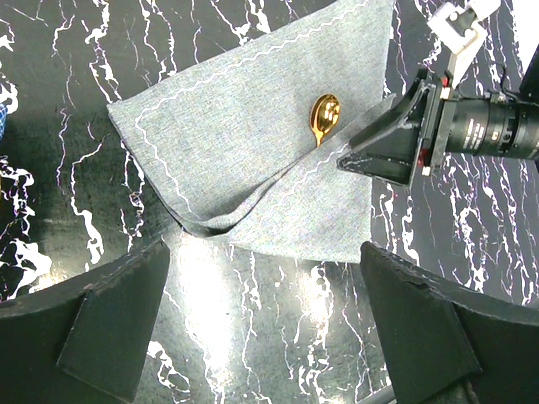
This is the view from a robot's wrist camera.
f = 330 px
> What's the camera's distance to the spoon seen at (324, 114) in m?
The distance from the camera to the spoon seen at (324, 114) is 0.420 metres.
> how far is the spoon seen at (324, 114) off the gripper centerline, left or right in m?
The arm's lateral step to align the jaws with the spoon seen at (324, 114) is 0.069 metres right.
